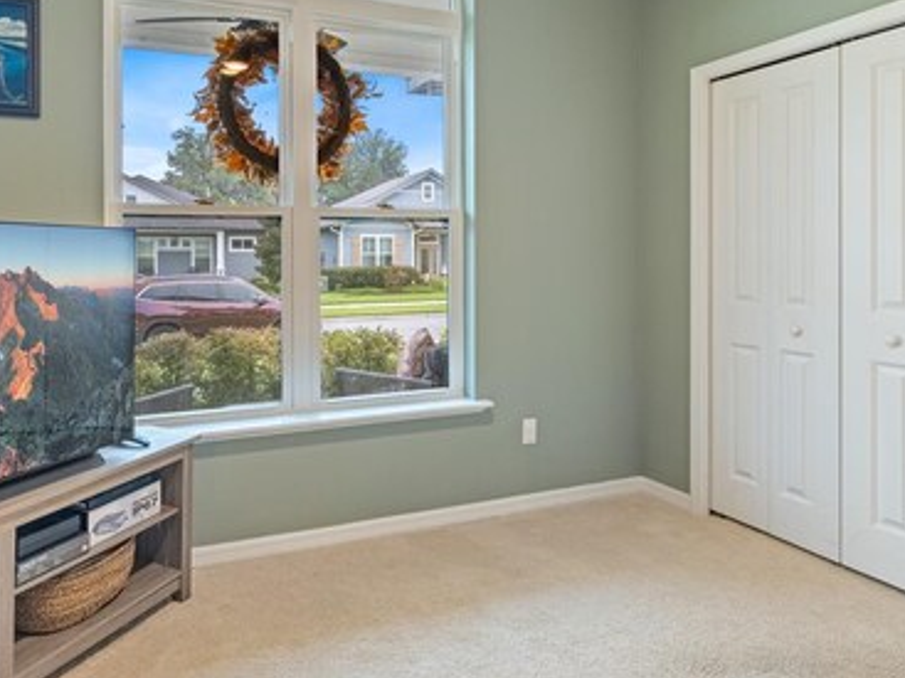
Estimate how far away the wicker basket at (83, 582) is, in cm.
209.4
